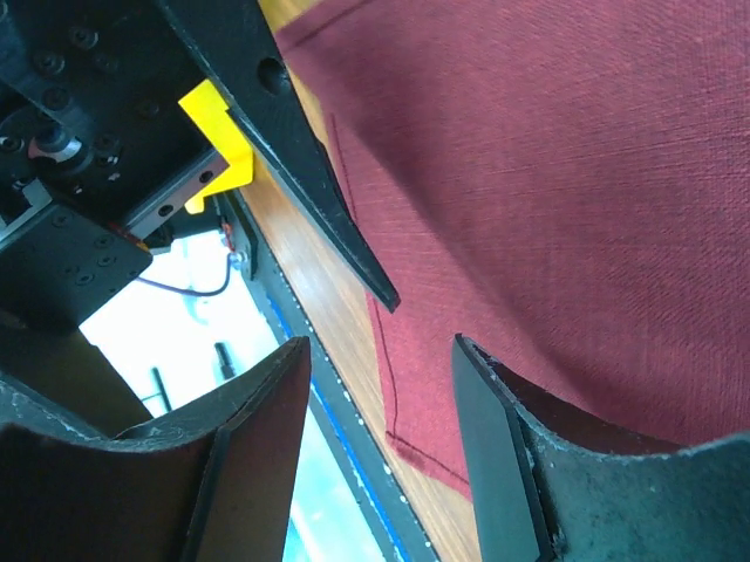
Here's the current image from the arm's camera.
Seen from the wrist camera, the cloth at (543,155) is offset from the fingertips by 2 inches right.
